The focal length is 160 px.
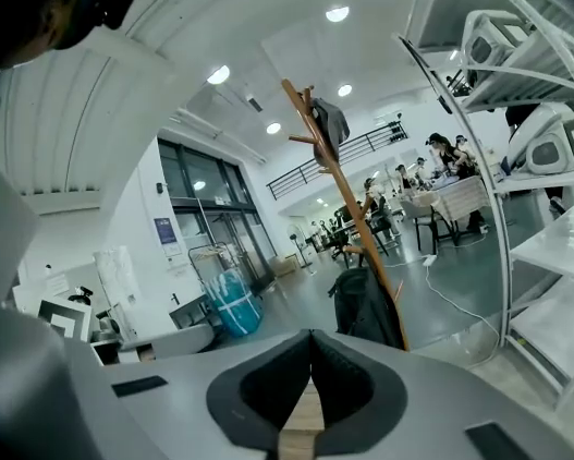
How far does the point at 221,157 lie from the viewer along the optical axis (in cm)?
512.4

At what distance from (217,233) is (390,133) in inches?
262.47

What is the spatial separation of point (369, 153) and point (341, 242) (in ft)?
13.043

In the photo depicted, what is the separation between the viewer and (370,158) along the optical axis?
5352mm

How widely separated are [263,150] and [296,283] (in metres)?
5.380

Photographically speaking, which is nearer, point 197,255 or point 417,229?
point 417,229

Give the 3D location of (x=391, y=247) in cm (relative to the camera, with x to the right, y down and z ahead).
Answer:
(195.6, 31.0, 269.0)

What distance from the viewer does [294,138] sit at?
19.80 inches

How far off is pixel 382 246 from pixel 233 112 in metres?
5.272

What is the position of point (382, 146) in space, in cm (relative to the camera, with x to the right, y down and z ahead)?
(341.8, -318.3, 516.8)

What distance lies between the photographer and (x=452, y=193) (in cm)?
133.1

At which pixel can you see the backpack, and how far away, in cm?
(365, 302), 41.1 cm

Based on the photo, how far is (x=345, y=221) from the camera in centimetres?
428.2

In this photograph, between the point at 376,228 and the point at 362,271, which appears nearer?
the point at 362,271

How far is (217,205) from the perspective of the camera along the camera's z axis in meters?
4.121

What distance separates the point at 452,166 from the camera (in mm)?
1535

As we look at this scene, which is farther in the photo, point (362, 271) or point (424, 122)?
point (424, 122)

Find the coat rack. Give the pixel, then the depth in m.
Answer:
(341,189), 0.494 m

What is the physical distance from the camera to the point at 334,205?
5.925m
